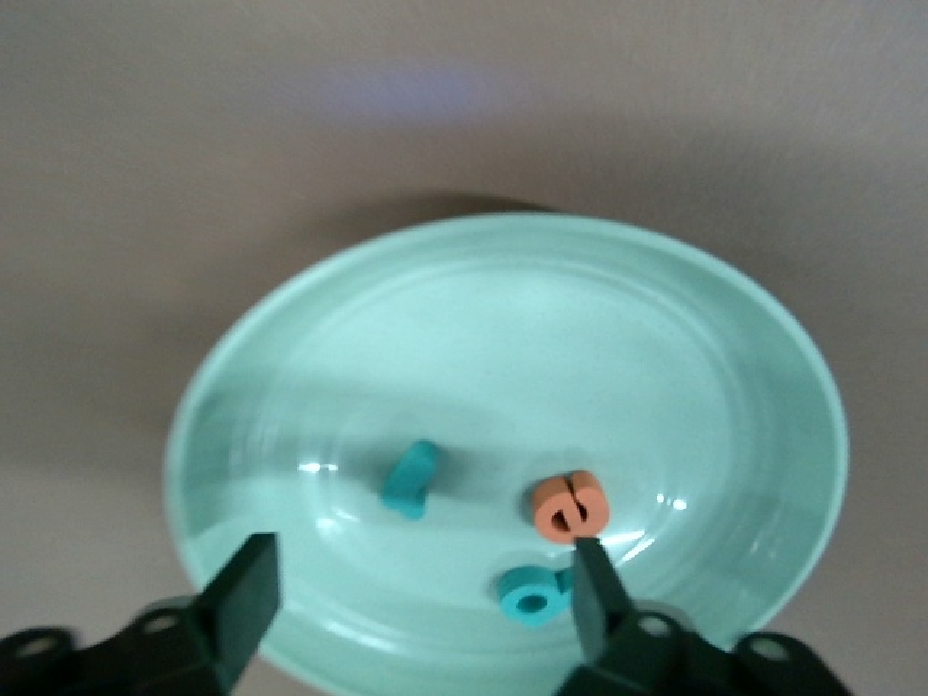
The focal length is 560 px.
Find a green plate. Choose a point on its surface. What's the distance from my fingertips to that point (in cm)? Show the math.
Where the fingertips would meet: pixel (430, 554), depth ≈ 16.4 cm
Green plate: pixel (725, 377), depth ≈ 16.6 cm
Ahead = object depth - fingertip depth = 16.6 - 16.4 = 0.2 cm
Right of the fingertips ≈ 8.8 cm
Down from the fingertips ≈ -5.2 cm
Total distance = sqrt(ahead^2 + right^2 + down^2) = sqrt(0.2^2 + 8.8^2 + (-5.2)^2) = 10.2 cm
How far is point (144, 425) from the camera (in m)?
0.185
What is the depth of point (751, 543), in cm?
19.1
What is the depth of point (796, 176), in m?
0.149
